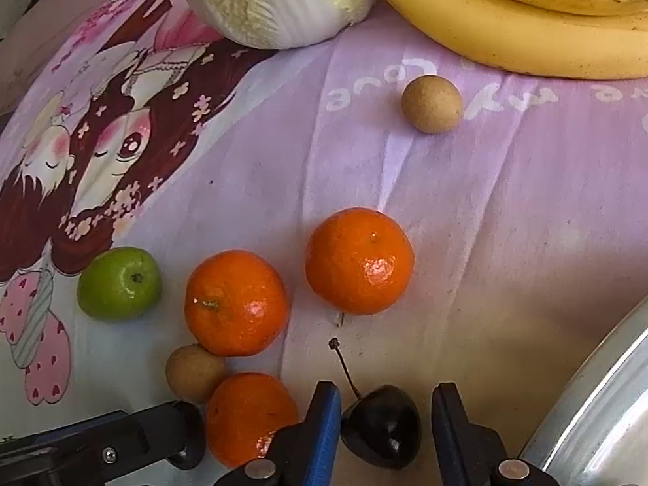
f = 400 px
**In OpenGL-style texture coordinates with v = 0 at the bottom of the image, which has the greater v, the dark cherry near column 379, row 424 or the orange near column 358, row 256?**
the orange

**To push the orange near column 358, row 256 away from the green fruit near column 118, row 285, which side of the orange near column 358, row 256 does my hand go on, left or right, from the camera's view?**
left

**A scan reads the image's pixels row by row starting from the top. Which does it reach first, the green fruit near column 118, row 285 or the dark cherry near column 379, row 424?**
the green fruit

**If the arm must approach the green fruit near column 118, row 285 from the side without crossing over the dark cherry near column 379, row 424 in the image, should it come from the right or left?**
left

